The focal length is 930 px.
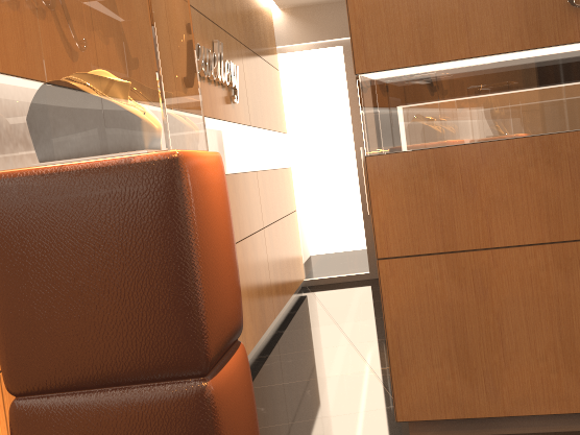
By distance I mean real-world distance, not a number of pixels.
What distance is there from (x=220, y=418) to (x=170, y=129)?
0.63m

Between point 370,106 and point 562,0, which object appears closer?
point 562,0

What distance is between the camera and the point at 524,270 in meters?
4.38

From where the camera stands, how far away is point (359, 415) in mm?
5221

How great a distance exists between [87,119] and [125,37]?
0.19m

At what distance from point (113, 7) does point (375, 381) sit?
4373 mm

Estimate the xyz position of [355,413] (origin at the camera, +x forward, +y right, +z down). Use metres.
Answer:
(5.28, 0.37, 1.12)

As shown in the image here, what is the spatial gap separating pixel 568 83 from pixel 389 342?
1.53 meters

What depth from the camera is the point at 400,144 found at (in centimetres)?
451

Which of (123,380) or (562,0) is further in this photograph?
(562,0)

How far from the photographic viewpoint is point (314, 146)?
11073 millimetres

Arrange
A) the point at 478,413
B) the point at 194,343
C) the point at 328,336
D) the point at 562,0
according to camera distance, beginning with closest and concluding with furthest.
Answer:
the point at 194,343, the point at 562,0, the point at 478,413, the point at 328,336

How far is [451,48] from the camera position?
439 cm

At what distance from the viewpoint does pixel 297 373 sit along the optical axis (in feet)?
21.3

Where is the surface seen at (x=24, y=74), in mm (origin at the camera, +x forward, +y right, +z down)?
(2009, -564, -304)

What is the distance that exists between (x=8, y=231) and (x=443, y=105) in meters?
2.83

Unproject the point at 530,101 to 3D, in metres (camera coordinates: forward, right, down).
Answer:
(4.31, 1.14, -0.55)

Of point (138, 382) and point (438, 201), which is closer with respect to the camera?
point (138, 382)

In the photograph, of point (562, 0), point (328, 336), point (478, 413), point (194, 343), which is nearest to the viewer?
point (194, 343)

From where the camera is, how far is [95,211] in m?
1.97

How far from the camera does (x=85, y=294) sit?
1.99 meters

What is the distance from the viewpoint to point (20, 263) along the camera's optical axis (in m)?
2.00

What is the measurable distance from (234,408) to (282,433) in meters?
3.07
